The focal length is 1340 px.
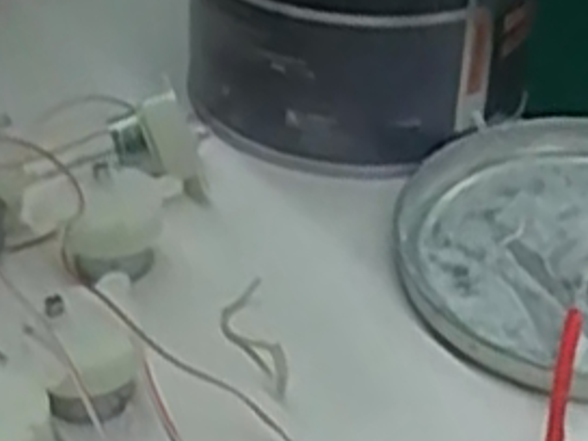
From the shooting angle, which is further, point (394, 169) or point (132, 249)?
point (394, 169)

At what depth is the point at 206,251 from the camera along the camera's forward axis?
43.0 centimetres

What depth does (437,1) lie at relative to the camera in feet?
1.451

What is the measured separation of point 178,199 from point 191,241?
0.56 inches

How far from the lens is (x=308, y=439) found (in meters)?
0.368

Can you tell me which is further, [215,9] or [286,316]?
[215,9]

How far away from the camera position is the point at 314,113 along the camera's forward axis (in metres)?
0.459

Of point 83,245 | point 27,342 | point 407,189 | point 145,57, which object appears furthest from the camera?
point 145,57

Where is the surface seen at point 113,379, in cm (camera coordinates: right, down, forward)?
(-4.8, 4.2, 36.6)

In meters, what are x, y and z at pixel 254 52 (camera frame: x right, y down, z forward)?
(-0.014, -0.058, 0.461)

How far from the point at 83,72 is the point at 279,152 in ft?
0.492

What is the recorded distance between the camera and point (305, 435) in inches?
14.54

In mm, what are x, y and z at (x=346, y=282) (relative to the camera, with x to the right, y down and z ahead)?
(17, 19, 419)

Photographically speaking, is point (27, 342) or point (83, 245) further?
point (83, 245)

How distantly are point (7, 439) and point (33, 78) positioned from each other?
0.925 feet

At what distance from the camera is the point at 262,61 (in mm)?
460

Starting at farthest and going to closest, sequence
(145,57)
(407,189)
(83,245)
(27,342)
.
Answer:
(145,57)
(407,189)
(83,245)
(27,342)

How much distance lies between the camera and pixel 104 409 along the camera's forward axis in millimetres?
367

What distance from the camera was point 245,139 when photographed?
0.482 m

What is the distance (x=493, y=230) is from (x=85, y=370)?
15.1 centimetres

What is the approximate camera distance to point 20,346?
36.3cm

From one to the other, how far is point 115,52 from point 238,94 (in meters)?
0.136
